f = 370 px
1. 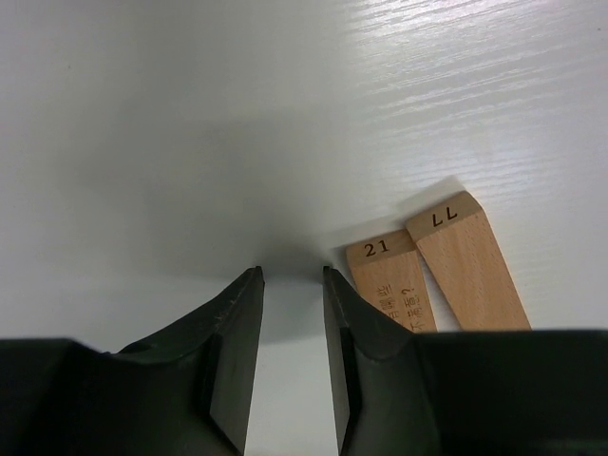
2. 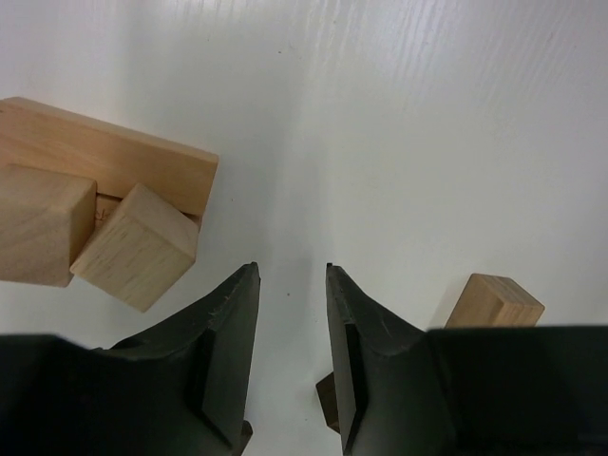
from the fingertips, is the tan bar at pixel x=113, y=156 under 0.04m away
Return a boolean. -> False
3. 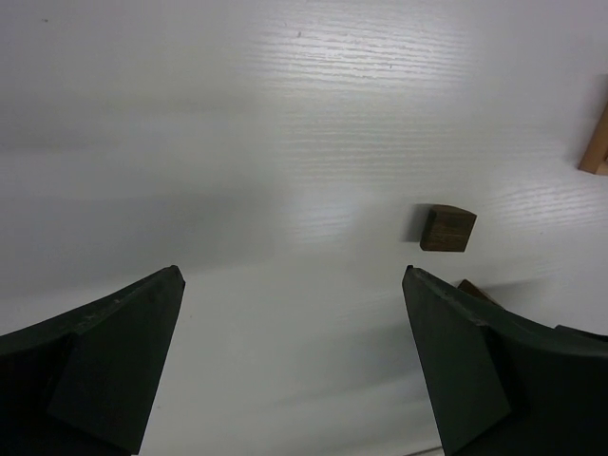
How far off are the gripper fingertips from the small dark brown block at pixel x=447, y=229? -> The distance from the fingertips to the small dark brown block at pixel x=447, y=229 is 0.150m.
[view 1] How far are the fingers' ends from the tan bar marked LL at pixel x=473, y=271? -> From the end effector fingertips to the tan bar marked LL at pixel x=473, y=271 it is 0.068m.
